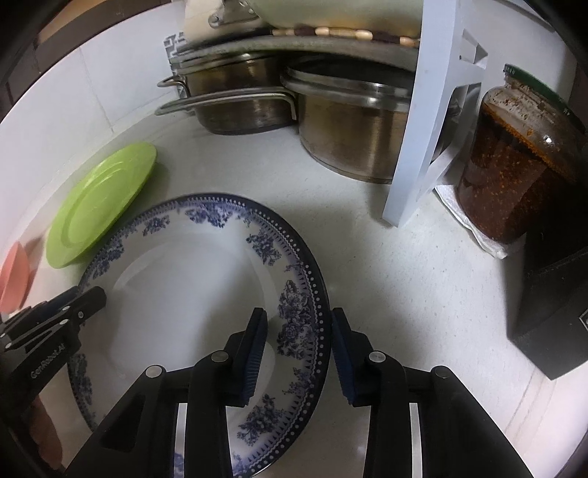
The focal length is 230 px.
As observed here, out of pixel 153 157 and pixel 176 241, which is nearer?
pixel 176 241

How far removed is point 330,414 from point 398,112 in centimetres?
18.4

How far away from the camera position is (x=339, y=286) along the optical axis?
5.16 inches

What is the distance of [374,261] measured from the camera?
13.9 cm

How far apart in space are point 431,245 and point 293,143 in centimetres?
16.6

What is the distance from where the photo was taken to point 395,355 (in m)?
0.107

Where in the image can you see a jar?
[515, 157]

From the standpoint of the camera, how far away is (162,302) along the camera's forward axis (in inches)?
5.00

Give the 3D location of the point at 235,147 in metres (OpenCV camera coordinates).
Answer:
(-0.068, -0.115, 0.222)

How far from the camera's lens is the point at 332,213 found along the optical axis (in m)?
0.161

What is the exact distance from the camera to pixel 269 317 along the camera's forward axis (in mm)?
117

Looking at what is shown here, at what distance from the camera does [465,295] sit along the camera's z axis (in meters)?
0.120

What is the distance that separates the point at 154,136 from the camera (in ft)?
0.912

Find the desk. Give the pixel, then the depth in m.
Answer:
(386,257), 0.139 m

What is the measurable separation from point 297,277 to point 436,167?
0.145m

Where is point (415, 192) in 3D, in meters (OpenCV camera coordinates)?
(0.065, -0.034, 0.109)

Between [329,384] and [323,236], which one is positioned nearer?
[329,384]

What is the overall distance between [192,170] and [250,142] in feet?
0.229

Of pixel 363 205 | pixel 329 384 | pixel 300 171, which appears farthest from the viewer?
pixel 300 171
